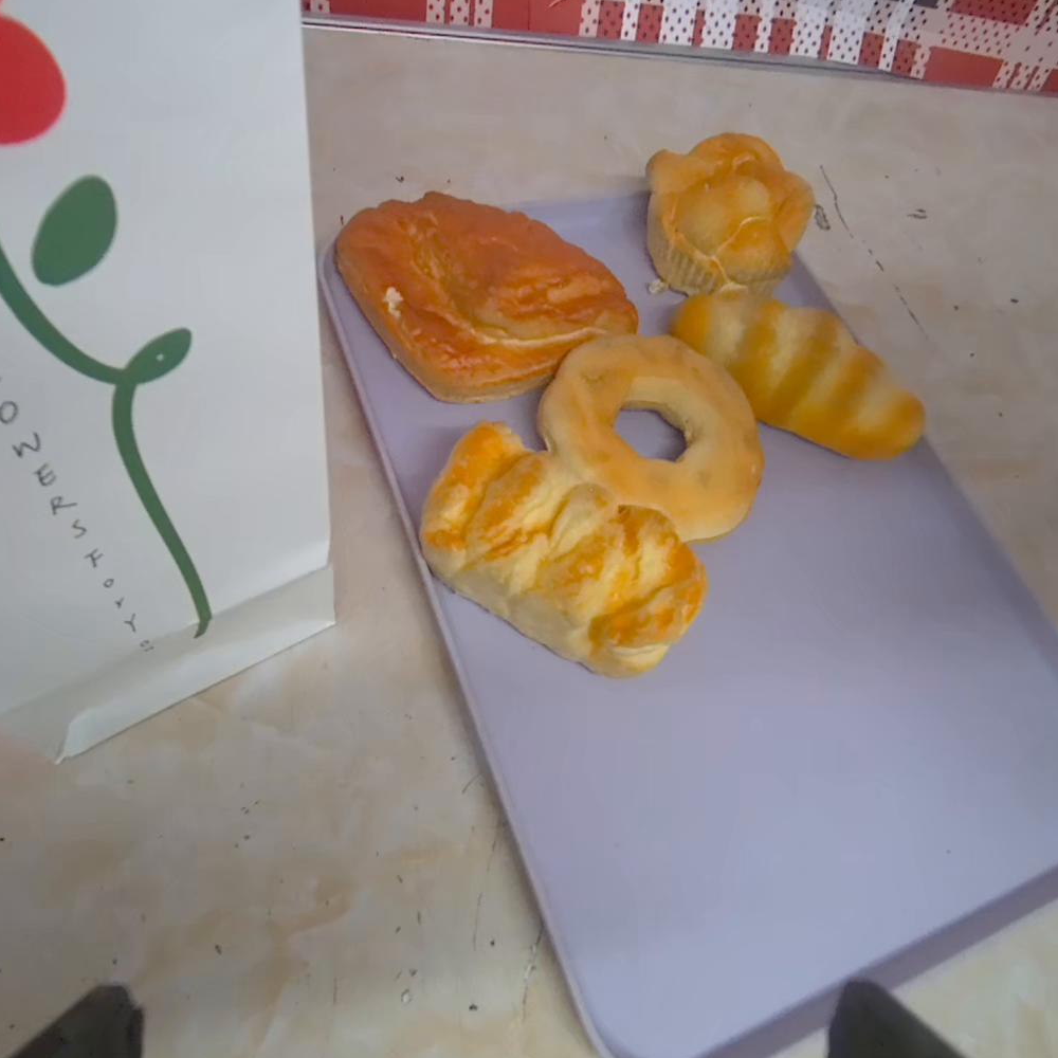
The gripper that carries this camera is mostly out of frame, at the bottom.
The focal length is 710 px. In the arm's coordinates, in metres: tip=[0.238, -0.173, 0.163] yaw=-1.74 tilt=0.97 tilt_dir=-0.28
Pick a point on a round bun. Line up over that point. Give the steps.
Round bun: at (627, 371)
Spot straight below the gripper: (406, 1033)
Offset right in the picture: about 0.088 m
Offset up in the picture: about 0.246 m
Picture right, in the arm's axes = (cos(yaw), sin(yaw)) = (cos(-1.74), sin(-1.74)) = (-0.168, -0.986)
Picture up, in the arm's axes = (-sin(yaw), cos(yaw)) = (0.986, -0.168)
Move = offset right * picture right + offset up * picture up = 0.088 * (-0.168, -0.986) + 0.246 * (0.986, -0.168) = (0.228, -0.128) m
New position = tip + move = (0.238, -0.173) + (0.228, -0.128) = (0.466, -0.301) m
Distance to move = sqrt(0.228^2 + (-0.128)^2) = 0.261 m
Already lined up (within 0.02 m)? 0.261 >= 0.02, so no
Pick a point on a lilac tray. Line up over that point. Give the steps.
Lilac tray: at (789, 812)
Spot straight below the gripper: (406, 1033)
Offset right in the picture: about 0.145 m
Offset up in the picture: about 0.069 m
Picture right, in the arm's axes = (cos(yaw), sin(yaw)) = (cos(-1.74), sin(-1.74)) = (-0.168, -0.986)
Picture up, in the arm's axes = (-sin(yaw), cos(yaw)) = (0.986, -0.168)
Move = offset right * picture right + offset up * picture up = 0.145 * (-0.168, -0.986) + 0.069 * (0.986, -0.168) = (0.044, -0.155) m
New position = tip + move = (0.238, -0.173) + (0.044, -0.155) = (0.282, -0.328) m
Distance to move = sqrt(0.044^2 + (-0.155)^2) = 0.161 m
Already lined up (within 0.02 m)? 0.161 >= 0.02, so no
